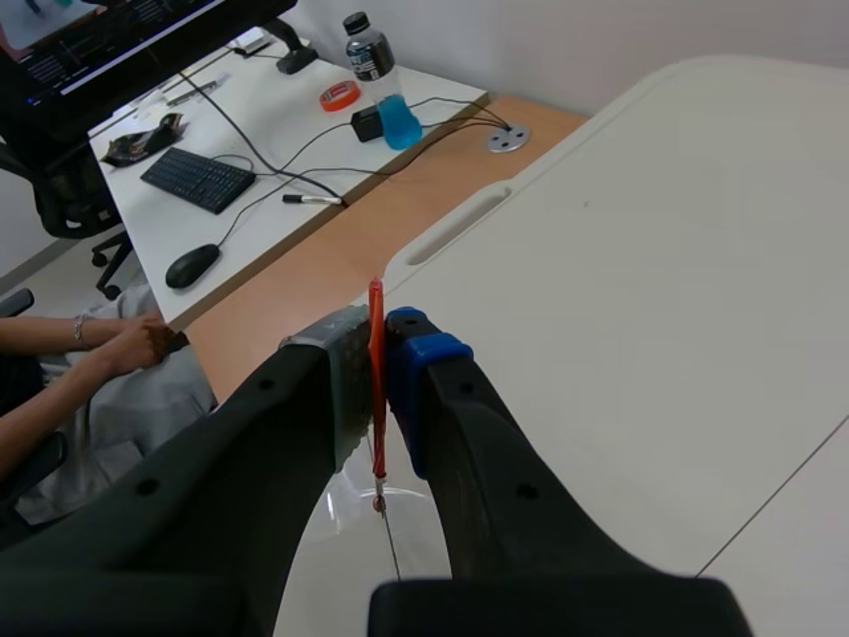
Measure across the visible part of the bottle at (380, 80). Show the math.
Actual size ≈ 5.9 cm
Edges: (364, 87), (397, 73)
Size in the image = √((397 - 364)² + (87 - 73)²) = 36 px
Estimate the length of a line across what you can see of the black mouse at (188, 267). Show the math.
Actual size ≈ 10.2 cm
Edges: (169, 286), (213, 244)
Size in the image = √((213 - 169)² + (286 - 244)²) = 61 px
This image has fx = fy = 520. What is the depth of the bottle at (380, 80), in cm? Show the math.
Depth = focal length · actual size / size in the image = 520 · 5.9 / 36 = 85.2 cm
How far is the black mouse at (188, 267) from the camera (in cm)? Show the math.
Depth = focal length · actual size / size in the image = 520 · 10.2 / 61 = 87.0 cm
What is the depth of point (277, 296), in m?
0.790
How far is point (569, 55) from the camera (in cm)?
75.9
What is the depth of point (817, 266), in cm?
28.5
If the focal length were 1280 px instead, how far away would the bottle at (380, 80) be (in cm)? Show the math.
Depth = focal length · actual size / size in the image = 1280 · 5.9 / 36 = 209.8 cm
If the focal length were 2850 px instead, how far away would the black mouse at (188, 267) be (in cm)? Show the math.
Depth = focal length · actual size / size in the image = 2850 · 10.2 / 61 = 476.6 cm
